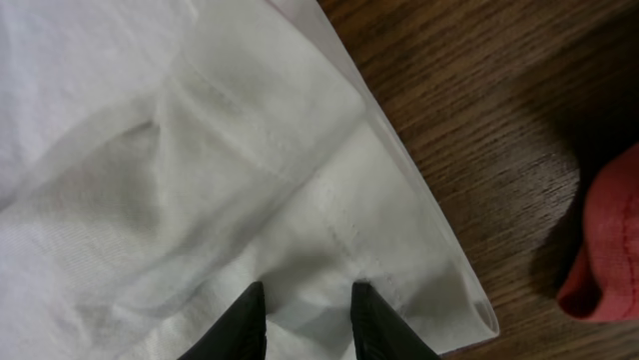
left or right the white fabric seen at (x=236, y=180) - Left.
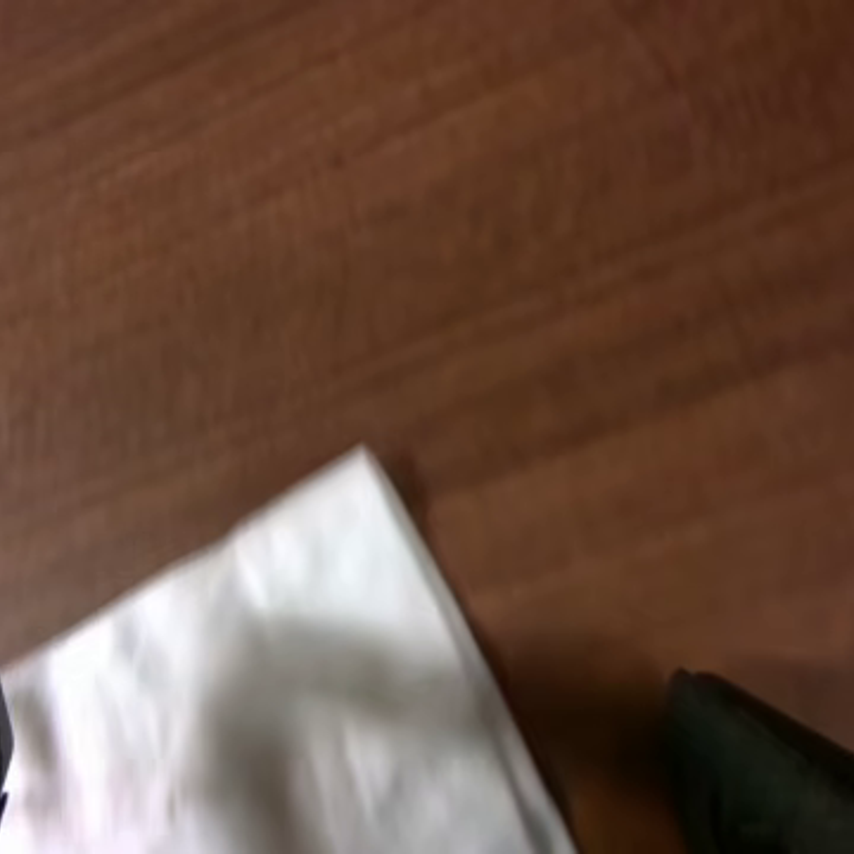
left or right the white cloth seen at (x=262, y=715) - Left.
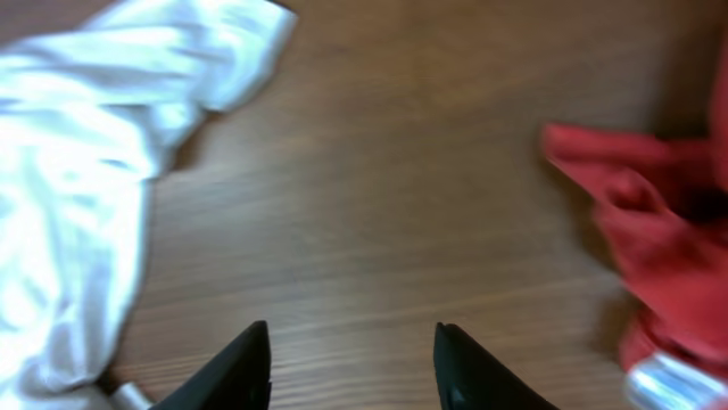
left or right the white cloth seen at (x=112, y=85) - Left.
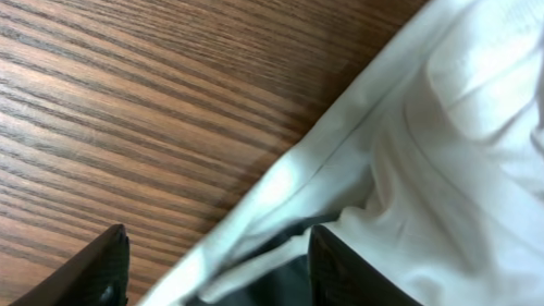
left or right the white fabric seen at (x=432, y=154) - Right.
